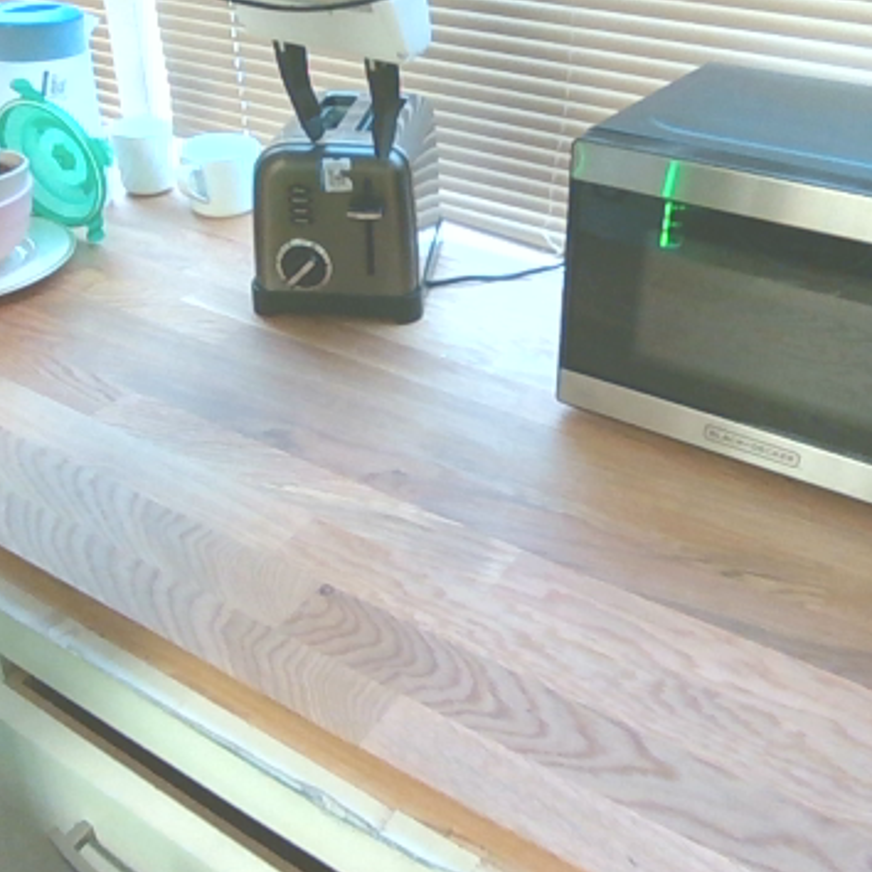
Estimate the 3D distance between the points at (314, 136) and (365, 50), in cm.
13.4
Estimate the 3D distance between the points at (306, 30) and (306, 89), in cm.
6.6
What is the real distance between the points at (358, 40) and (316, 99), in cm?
11.4
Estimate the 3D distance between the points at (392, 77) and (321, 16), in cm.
7.6
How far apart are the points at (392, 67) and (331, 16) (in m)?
0.064
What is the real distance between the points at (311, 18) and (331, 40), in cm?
2.5
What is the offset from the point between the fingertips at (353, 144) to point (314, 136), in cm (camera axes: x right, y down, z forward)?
-3.8, -1.0, 1.3
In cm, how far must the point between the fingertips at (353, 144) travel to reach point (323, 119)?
4.2
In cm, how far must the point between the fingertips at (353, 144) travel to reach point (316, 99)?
5.3
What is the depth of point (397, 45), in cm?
77.1
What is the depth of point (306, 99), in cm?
88.8
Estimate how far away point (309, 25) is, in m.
0.823
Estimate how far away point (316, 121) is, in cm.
90.5
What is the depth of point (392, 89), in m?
0.830
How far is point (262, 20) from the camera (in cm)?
85.6
